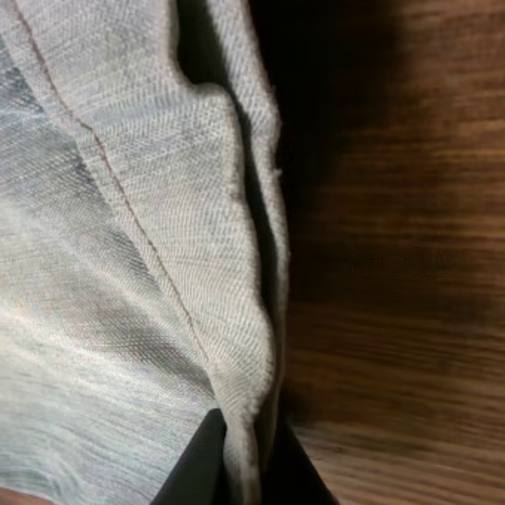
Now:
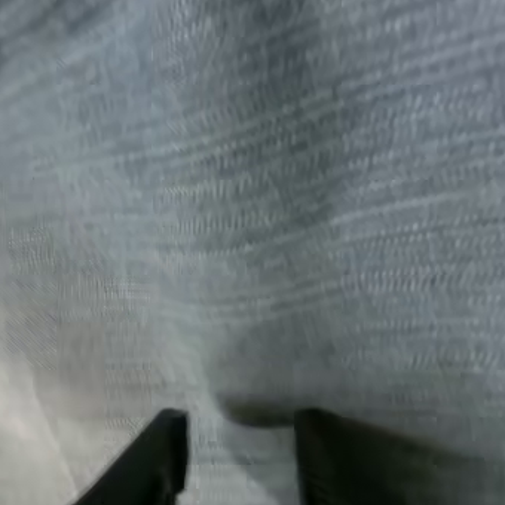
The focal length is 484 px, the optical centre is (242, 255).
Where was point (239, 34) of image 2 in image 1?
out of view
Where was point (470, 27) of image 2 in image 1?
out of view
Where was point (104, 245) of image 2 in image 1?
out of view
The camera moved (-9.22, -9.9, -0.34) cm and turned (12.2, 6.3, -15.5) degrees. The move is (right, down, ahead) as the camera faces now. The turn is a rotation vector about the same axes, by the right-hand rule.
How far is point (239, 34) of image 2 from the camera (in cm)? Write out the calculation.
Match in image 1: out of view, so can't triangulate
Depth by eye ~ 8.7 cm
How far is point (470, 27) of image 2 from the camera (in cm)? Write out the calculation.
Match in image 1: out of view, so can't triangulate
Depth by eye ~ 7.1 cm
